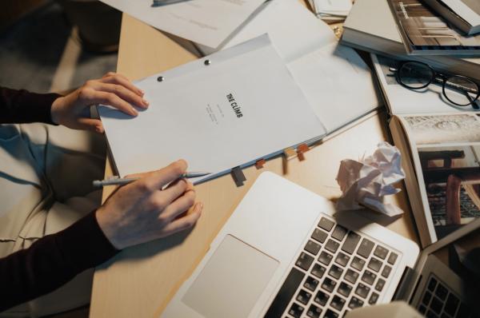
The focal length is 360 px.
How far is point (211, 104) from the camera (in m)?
0.623
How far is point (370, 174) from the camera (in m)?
0.527
